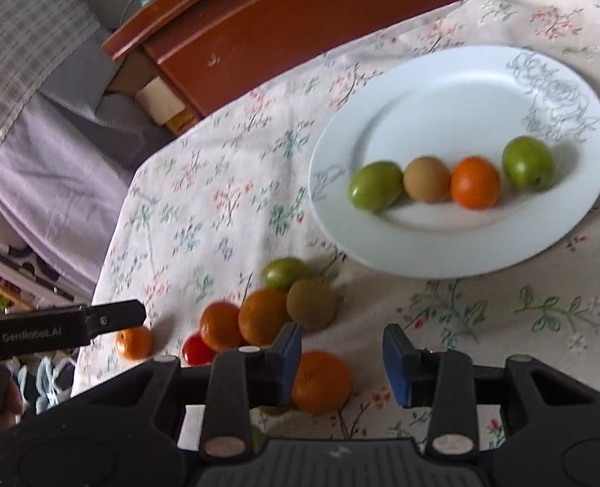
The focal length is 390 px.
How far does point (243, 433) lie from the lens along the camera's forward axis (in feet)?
0.207

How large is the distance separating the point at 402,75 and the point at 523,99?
105 millimetres

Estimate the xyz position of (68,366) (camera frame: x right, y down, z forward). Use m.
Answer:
(-0.470, 0.242, 0.651)

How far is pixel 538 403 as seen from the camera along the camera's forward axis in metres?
0.061

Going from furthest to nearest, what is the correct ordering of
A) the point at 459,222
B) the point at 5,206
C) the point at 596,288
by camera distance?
the point at 5,206 → the point at 459,222 → the point at 596,288

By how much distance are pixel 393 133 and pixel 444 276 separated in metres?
0.131

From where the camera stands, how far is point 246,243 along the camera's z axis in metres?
0.299

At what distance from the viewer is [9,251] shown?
69.8cm

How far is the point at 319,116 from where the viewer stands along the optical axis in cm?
34.1

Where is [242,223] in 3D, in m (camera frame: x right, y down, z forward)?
(-0.047, -0.016, 0.315)

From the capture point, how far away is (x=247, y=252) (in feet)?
0.957

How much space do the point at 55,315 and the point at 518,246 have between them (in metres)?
0.245

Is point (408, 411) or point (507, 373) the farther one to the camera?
point (408, 411)

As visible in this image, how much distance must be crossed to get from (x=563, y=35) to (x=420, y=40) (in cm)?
14.0

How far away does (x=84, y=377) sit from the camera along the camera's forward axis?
1.075ft

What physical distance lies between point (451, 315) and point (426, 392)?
0.100m

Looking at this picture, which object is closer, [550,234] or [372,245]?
[550,234]

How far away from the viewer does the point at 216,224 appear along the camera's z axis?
33.8cm

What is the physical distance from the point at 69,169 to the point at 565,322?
27.03 inches

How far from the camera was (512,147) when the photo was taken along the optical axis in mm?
180

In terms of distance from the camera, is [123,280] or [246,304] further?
[123,280]

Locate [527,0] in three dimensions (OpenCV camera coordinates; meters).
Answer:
(0.210, -0.235, 0.269)

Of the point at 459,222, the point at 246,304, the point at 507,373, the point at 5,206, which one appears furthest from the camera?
the point at 5,206
